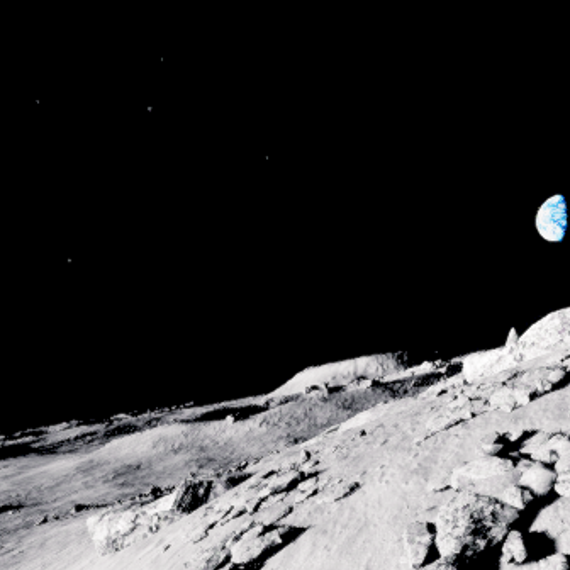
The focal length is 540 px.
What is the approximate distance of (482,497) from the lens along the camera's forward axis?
10.4m

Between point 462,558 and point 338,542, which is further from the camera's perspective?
point 338,542

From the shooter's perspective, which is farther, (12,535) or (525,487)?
(12,535)

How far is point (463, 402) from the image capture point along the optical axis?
58.7 feet

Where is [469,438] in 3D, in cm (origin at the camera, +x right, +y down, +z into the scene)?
(545, 452, 1512)

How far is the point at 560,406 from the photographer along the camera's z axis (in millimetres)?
13534

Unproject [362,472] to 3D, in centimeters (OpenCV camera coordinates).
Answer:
(273, 629, 1797)

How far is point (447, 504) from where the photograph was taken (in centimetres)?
1125

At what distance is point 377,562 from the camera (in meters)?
11.4

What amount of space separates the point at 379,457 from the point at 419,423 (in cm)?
329

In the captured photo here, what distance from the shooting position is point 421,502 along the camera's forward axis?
12828 mm

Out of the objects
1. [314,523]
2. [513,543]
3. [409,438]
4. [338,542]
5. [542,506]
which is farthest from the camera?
[409,438]

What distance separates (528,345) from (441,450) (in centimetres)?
1232

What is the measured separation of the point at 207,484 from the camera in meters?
33.1

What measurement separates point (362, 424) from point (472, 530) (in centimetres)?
2361

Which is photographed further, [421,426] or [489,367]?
[489,367]

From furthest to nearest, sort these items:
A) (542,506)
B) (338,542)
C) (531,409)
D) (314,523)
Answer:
1. (314,523)
2. (531,409)
3. (338,542)
4. (542,506)

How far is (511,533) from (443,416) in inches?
347

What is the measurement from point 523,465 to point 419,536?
264cm

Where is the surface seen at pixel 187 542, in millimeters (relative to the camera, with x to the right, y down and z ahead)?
(-3647, 10554, 23497)

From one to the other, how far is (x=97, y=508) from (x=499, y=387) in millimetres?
78484

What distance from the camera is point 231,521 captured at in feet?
72.4

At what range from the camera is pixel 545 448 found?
1122cm
